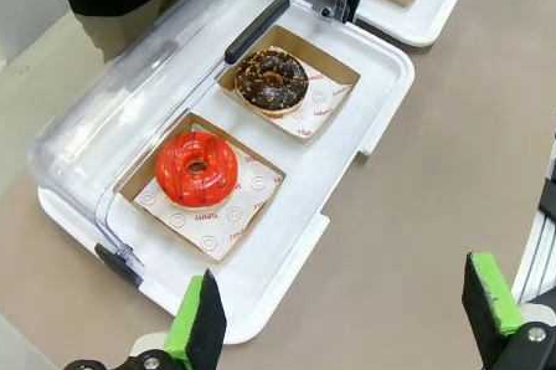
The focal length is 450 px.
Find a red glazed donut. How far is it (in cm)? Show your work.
Pixel: (196, 163)
Endpoints: (155, 170), (237, 170)
Apparent span = 237 - 155 = 82 px
Actual span: about 9.1 cm
Depth = focal length * actual span / apparent span = 450 * 9.1 / 82 = 49.9 cm
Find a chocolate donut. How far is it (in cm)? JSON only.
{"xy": [271, 80], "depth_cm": 56.8}
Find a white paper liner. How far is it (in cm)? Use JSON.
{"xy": [212, 229], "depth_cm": 48.4}
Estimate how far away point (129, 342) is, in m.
0.42
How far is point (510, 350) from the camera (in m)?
0.08
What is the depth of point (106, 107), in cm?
36.2
